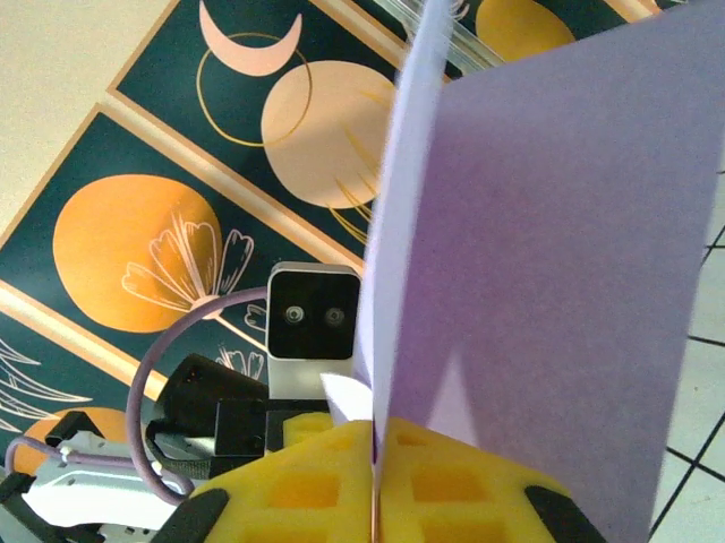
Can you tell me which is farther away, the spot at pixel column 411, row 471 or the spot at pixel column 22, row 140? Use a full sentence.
Ranking the spot at pixel column 411, row 471 and the spot at pixel column 22, row 140 by depth, the farther comes out as the spot at pixel column 22, row 140.
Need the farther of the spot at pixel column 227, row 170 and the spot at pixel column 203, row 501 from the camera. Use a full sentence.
Between the spot at pixel column 203, row 501 and the spot at pixel column 227, row 170, the one that lies farther from the camera is the spot at pixel column 227, row 170.
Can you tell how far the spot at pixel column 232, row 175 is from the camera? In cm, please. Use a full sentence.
The range from the camera to the spot at pixel column 232, row 175 is 74.0 centimetres.
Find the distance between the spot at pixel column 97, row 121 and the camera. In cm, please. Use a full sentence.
The spot at pixel column 97, row 121 lies at roughly 70.3 centimetres from the camera.
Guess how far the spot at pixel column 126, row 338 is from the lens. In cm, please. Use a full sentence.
The spot at pixel column 126, row 338 has a depth from the camera of 72.8 centimetres.
